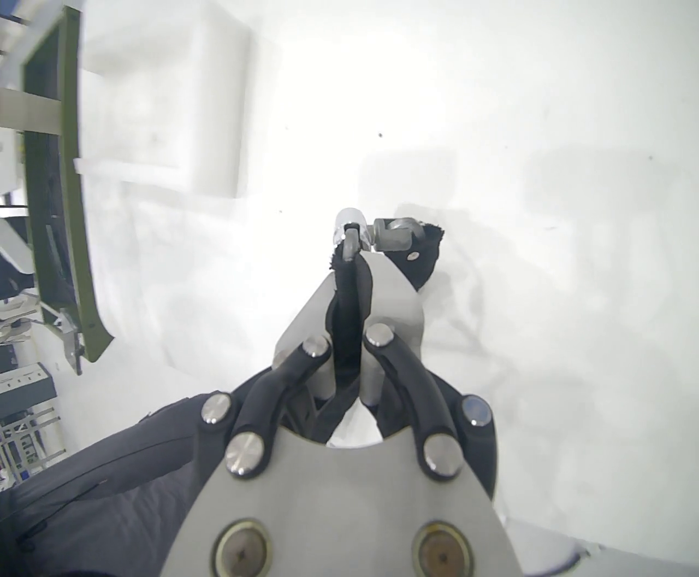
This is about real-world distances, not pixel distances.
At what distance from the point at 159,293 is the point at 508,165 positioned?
1.429 ft

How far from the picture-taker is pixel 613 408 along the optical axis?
0.15 m

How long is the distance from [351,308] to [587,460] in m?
0.20

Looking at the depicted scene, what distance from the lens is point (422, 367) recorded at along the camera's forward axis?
7.6 centimetres

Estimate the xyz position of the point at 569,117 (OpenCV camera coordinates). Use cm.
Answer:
(12.9, -9.4, 14.5)

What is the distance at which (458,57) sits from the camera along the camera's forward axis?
6.50 inches

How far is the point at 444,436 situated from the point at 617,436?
188 millimetres

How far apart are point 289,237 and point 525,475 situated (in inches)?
10.59

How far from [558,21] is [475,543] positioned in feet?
0.80

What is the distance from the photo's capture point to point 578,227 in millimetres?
151

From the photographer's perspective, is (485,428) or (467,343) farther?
(467,343)

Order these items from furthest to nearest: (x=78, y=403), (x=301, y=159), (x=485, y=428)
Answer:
(x=78, y=403) > (x=301, y=159) > (x=485, y=428)

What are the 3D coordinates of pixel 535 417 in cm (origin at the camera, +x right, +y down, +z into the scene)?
(12.8, 9.7, 17.3)

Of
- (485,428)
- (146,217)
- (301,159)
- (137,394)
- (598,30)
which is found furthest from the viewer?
(137,394)

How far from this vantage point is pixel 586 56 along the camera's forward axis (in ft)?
0.45

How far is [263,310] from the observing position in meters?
0.28

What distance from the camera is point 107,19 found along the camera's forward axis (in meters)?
0.33

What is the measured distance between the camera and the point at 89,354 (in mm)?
532

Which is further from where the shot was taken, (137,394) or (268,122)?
(137,394)

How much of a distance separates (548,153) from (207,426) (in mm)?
213

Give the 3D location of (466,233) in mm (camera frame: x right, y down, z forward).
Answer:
(81, -30, 179)

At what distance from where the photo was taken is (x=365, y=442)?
0.780ft

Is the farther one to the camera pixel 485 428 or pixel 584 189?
pixel 584 189
